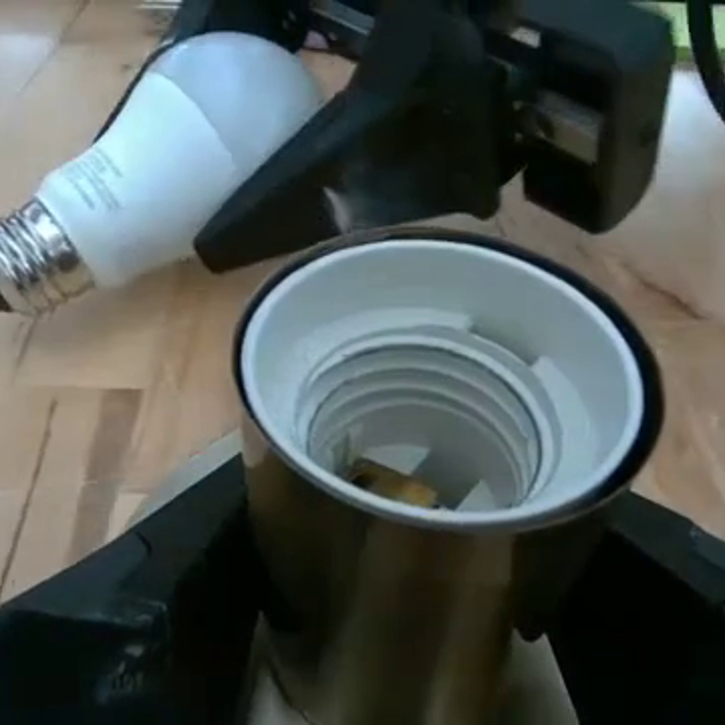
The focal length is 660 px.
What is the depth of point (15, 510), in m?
0.134
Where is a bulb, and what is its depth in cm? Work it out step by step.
Pixel: (224, 97)
Edges: (17, 311), (282, 49)
Size in pixels = √((282 - 17)² + (311 - 49)²) = 373 px
Physical size ≈ 9.5 cm
Depth = focal length · physical size / size in pixels = 660 · 9.5 / 373 = 16.8 cm
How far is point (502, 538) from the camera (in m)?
0.060
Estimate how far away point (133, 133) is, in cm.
16.0
